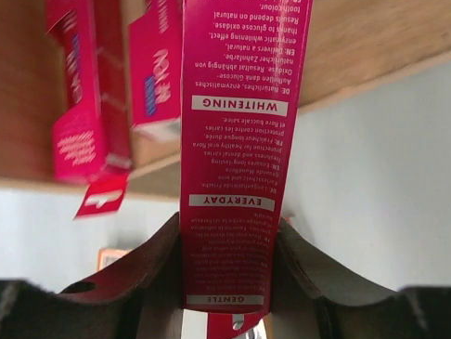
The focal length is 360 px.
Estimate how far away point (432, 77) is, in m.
0.381
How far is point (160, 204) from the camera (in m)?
0.469
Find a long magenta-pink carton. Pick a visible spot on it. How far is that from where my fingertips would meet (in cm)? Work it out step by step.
Where the fingertips would meet: at (226, 216), depth ≈ 14.9 cm
Long magenta-pink carton: at (247, 5), depth ≈ 8.6 cm
Ahead = object depth − fingertip depth = 8.6 − 14.9 = -6.3 cm
Right of the fingertips ≈ 0.5 cm
Down from the fingertips ≈ -5.7 cm
Total distance = √(ahead² + right² + down²) = √((-6.3)² + 0.5² + (-5.7)²) = 8.5 cm
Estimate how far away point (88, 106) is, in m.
0.211
